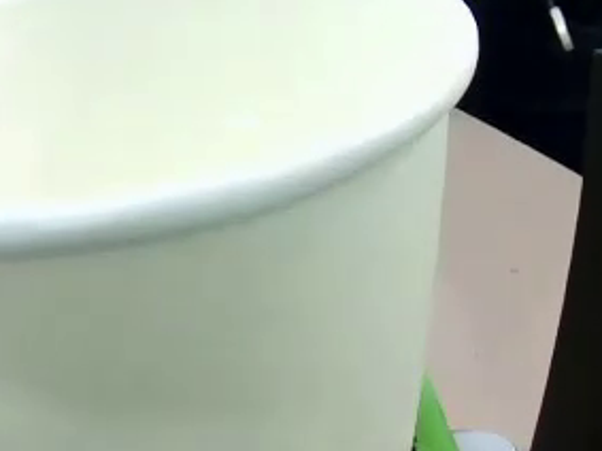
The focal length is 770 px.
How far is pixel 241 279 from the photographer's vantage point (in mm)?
61

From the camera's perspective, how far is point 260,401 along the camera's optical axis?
0.230 feet

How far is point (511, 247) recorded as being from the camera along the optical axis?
1.169ft

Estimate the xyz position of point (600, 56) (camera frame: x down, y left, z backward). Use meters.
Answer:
(-0.034, -0.063, -0.151)

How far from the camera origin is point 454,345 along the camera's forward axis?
298mm

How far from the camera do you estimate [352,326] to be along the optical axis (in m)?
0.07

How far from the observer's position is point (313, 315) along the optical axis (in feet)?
0.22

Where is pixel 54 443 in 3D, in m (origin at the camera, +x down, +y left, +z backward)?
(0.021, 0.023, -0.068)

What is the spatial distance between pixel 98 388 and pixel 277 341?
0.052 ft

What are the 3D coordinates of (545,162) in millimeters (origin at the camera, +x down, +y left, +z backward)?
(-34, -141, -430)

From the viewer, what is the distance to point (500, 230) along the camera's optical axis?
0.37 meters

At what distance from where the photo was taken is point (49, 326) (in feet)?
0.20

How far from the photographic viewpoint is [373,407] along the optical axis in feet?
0.27
